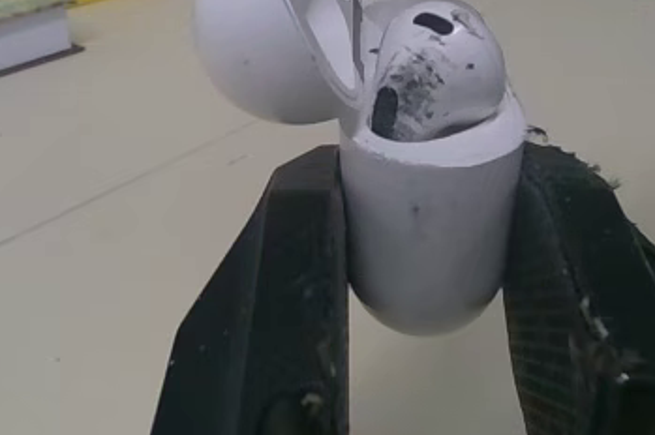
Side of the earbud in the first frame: right.
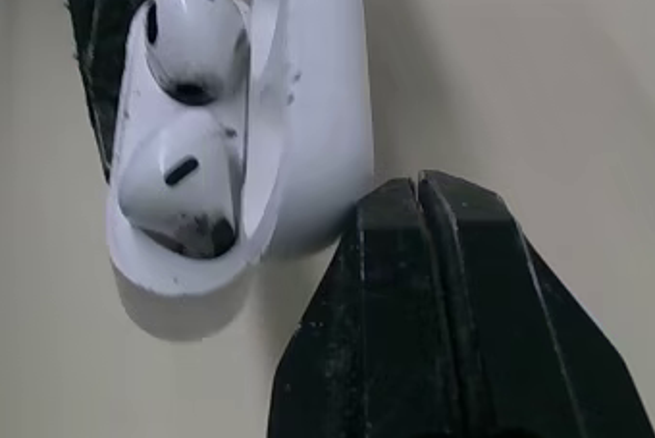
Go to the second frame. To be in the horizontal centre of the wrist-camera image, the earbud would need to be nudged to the right.
